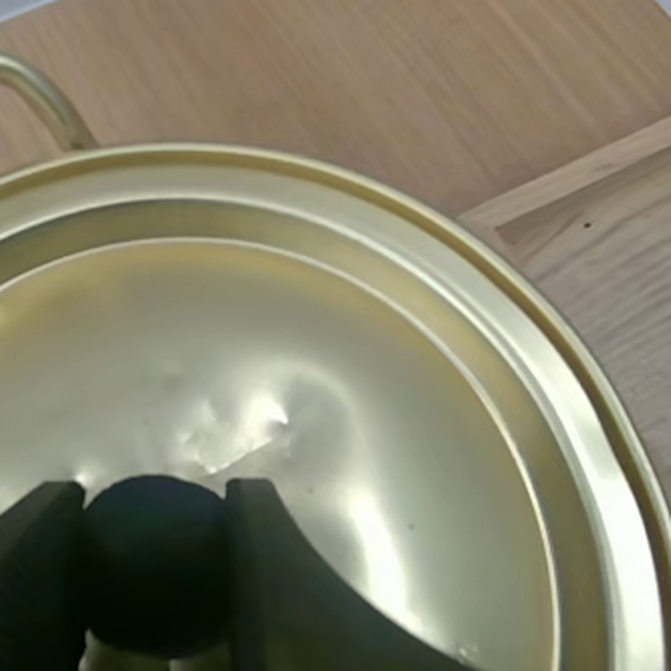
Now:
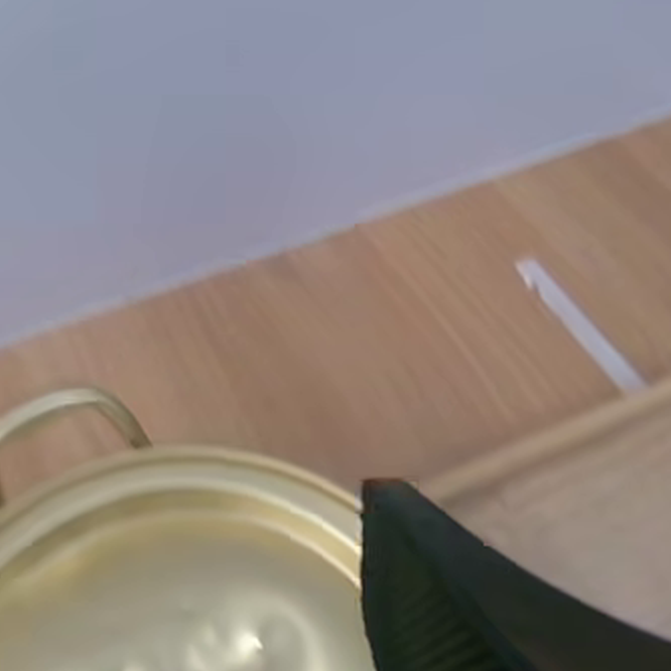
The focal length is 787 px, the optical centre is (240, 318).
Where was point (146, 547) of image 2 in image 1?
[100, 290]
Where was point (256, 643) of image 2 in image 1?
[279, 417]
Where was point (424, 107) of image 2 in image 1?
out of view
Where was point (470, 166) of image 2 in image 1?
out of view
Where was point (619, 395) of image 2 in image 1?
out of view
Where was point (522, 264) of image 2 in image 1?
out of view
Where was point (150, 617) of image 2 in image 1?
[113, 390]
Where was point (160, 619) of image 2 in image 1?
[129, 392]
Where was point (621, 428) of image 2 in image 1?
out of view
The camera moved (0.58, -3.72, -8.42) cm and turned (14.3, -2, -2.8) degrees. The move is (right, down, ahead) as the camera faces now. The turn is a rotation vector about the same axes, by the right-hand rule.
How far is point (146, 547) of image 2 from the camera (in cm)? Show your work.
In image 1: (100, 290)
Lens distortion: small
Without the rotation = (100, 290) rotated by (-14.3, 2, 2.8) degrees = (122, 482)
Disparity in y = 482 - 547 = -65 px
Pixels from centre = 482 - 318 = 164 px
Depth = (focal length · move down - pixels from centre · move ahead) / disparity = (787 · (-3.72) - 164 · (-8.42)) / (-65) = (-2927.64 - (-1380.88)) / (-65) = -1546.76 / (-65) = 23.8 cm
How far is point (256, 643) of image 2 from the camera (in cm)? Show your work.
In image 1: (279, 417)
Lens distortion: small
Without the rotation = (279, 417) rotated by (-14.3, 2, 2.8) degrees = (300, 631)
Disparity in x = 300 - 256 = 44 px
Pixels from centre = 300 - 240 = 60 px
Depth = (focal length · move right - pixels from centre · move ahead) / disparity = (787 · 0.58 - 60 · (-8.42)) / 44 = (456.46 - (-505.2)) / 44 = 961.66 / 44 = 21.9 cm
